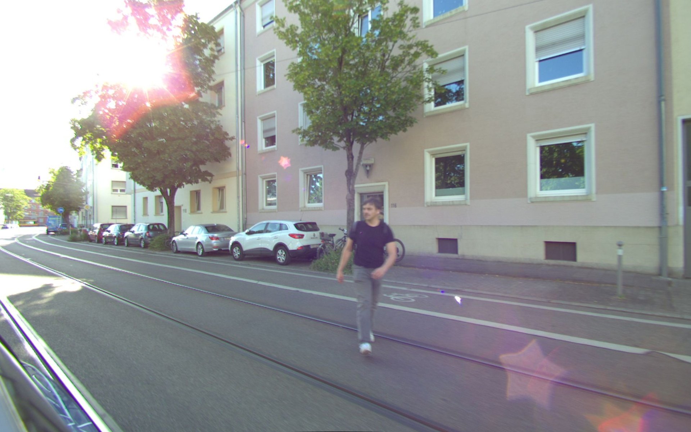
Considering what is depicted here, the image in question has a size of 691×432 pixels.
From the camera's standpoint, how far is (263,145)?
19.8 metres

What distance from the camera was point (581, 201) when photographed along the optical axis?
9.69 meters

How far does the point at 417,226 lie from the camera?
42.8ft

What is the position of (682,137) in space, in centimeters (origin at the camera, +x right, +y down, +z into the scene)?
(801, -175, 840)

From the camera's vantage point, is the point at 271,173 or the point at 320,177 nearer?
the point at 320,177

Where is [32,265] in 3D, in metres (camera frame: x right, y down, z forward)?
(-11.66, 1.89, 13.64)

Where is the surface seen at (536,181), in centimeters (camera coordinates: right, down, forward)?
(578, -94, 1055)

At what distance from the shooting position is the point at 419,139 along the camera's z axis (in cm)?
1306

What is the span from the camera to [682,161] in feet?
27.6

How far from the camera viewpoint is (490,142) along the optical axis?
37.3 feet

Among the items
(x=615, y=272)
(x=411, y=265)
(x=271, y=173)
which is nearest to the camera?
(x=615, y=272)

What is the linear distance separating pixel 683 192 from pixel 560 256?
9.93 ft

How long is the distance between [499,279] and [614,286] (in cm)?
237

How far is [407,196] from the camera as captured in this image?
13.4 metres

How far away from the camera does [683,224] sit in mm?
8382

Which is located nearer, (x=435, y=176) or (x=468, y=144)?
(x=468, y=144)

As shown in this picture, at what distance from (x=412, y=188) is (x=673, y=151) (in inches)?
278

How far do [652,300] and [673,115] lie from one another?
4.70 meters

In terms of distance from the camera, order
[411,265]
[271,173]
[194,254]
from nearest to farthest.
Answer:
[411,265], [194,254], [271,173]

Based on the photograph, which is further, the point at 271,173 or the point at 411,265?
the point at 271,173

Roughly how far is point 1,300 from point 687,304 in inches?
516

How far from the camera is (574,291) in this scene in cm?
769

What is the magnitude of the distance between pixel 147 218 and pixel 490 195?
91.5ft
